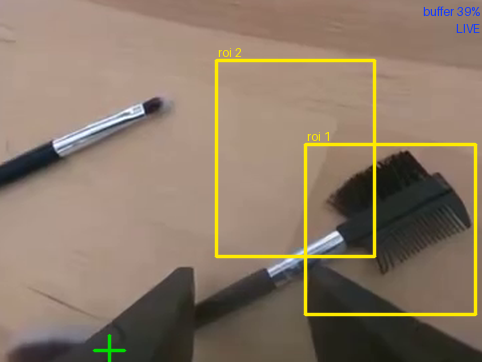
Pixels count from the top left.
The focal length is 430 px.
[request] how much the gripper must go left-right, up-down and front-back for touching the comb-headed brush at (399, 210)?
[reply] 3.5 centimetres right, then 1.8 centimetres up, then 0.5 centimetres forward
